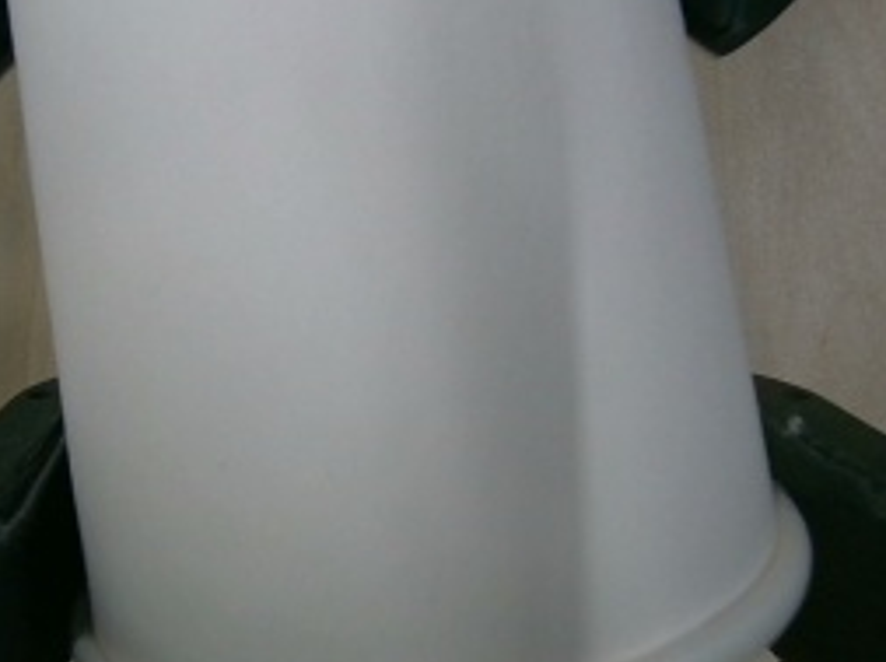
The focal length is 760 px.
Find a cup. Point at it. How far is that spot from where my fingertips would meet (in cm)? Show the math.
Where the fingertips would meet: at (408, 404), depth: about 11.4 cm
Cup: at (372, 285), depth: about 5.2 cm
Forward = object depth - fingertip depth = 5.2 - 11.4 = -6.2 cm
Right of the fingertips: about -0.8 cm
Down from the fingertips: about -1.2 cm
Distance = sqrt(forward^2 + right^2 + down^2) = sqrt((-6.2)^2 + (-0.8)^2 + (-1.2)^2) = 6.4 cm
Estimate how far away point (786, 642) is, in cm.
6.8
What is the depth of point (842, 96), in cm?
15.0
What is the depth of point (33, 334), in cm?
17.7
